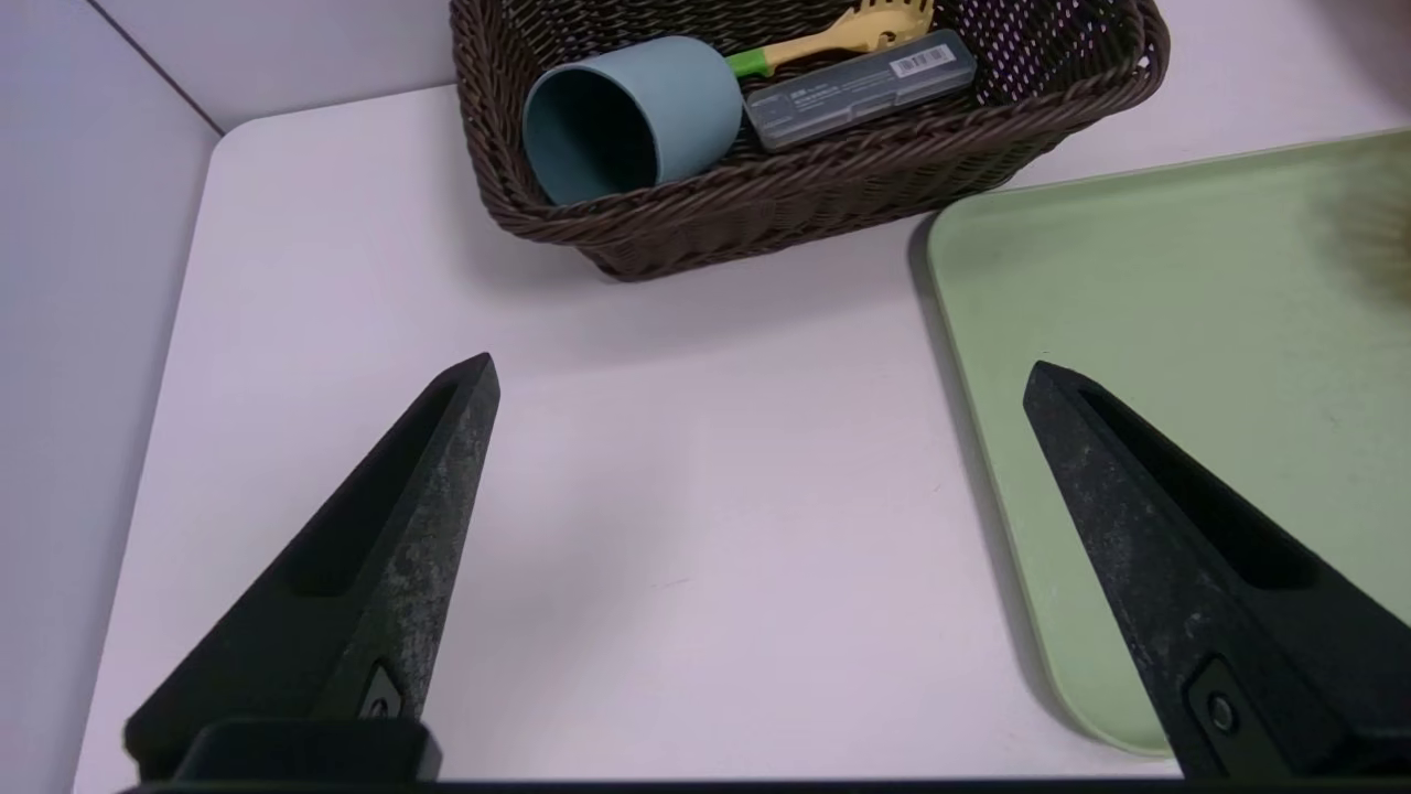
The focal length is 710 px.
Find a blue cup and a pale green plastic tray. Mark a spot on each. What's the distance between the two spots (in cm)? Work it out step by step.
Blue cup: at (658, 81), depth: about 32.8 cm
Pale green plastic tray: at (1203, 282), depth: about 35.3 cm
Offset in the image plane: about 28.5 cm
Depth offset = 35.3 - 32.8 = 2.5 cm
Total distance = sqrt(offset in the image plane^2 + depth offset^2) = sqrt(28.5^2 + 2.5^2) = 28.6 cm
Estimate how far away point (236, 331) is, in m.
0.409
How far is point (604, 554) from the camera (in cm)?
33.3
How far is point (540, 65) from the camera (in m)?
0.399
